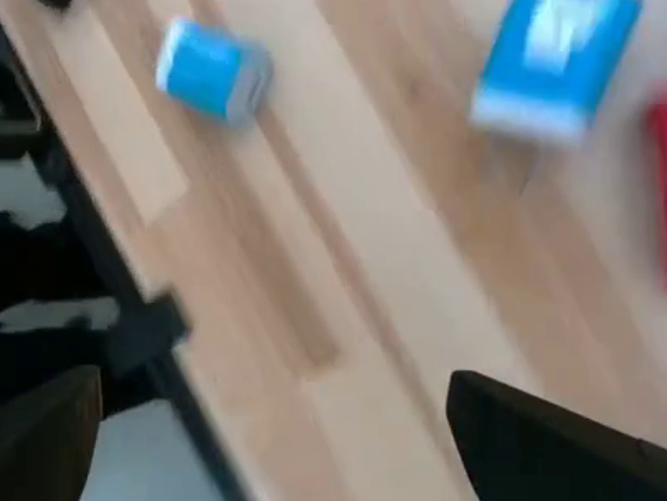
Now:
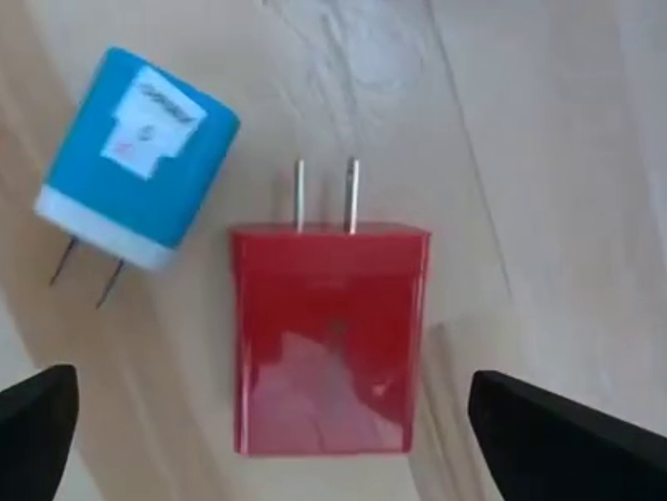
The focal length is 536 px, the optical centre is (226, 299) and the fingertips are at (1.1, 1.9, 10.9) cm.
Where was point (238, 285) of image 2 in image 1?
[663, 149]
